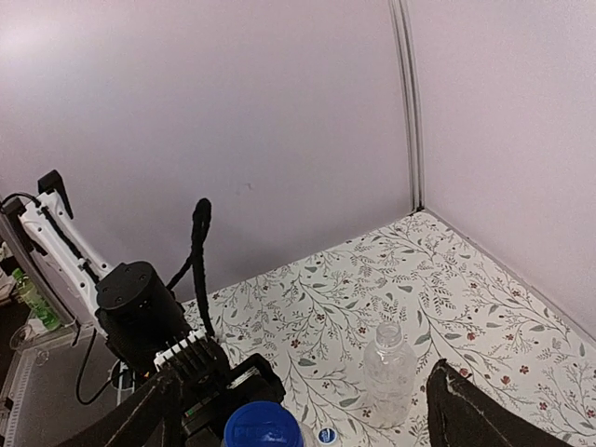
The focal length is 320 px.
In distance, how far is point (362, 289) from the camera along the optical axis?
0.65 metres

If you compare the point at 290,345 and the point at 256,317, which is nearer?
the point at 290,345

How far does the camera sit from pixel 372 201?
0.84m

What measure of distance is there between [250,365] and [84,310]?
2.370ft

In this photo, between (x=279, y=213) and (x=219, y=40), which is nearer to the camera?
(x=219, y=40)

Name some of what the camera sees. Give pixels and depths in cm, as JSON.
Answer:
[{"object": "plain bottle", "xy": [390, 372], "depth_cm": 31.6}, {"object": "loose blue cap", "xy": [325, 434], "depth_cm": 40.2}]

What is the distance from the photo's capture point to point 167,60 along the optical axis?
0.53 m

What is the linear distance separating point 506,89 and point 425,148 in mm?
323

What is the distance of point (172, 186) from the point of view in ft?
2.13

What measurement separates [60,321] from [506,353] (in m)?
1.07

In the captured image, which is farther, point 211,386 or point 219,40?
point 219,40

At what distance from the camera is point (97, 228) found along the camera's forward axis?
0.62 meters

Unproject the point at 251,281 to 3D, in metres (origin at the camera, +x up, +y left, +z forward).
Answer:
(-0.143, 0.114, 0.745)

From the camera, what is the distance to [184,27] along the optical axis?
50.9 centimetres

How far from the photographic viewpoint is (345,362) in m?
0.51

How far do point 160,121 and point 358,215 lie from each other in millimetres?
548

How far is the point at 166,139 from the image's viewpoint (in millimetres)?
599

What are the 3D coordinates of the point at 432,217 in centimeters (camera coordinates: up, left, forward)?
(1.2, -35.5, 79.8)
